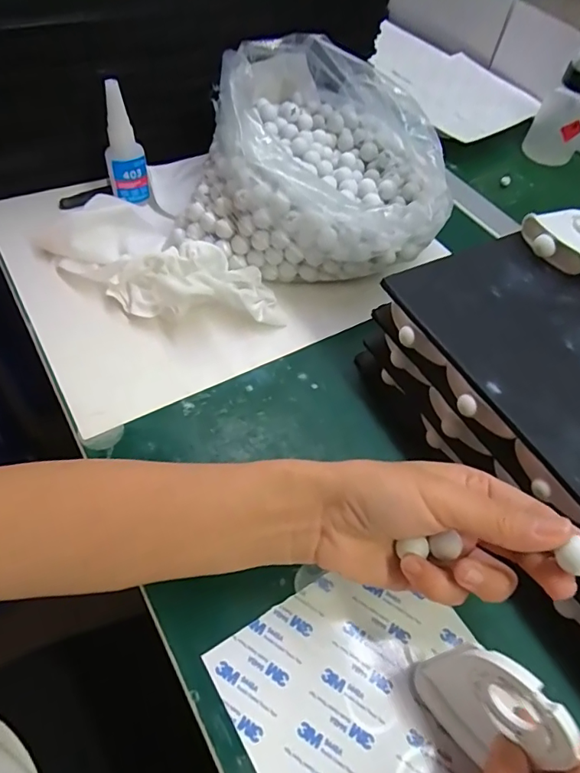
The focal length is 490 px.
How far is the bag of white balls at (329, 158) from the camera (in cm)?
44.8
